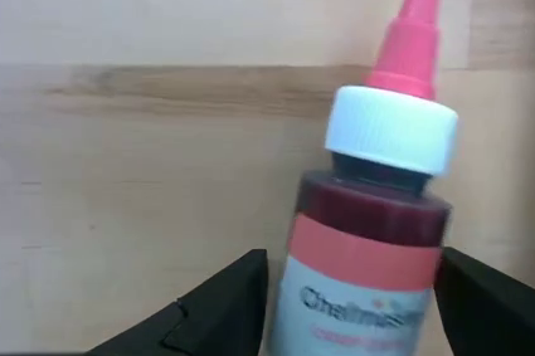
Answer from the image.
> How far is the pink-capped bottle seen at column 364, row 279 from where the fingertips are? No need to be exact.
about 1 in
